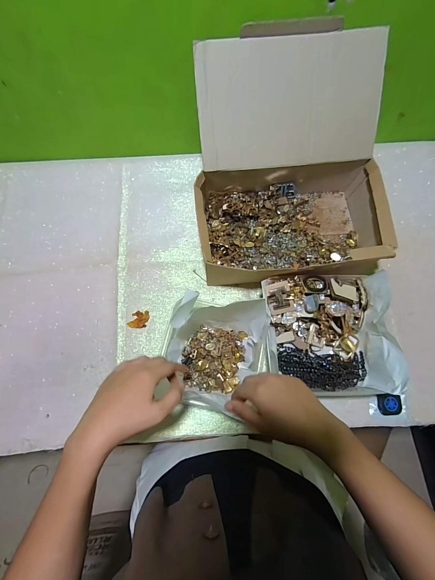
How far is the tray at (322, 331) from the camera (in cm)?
46.6
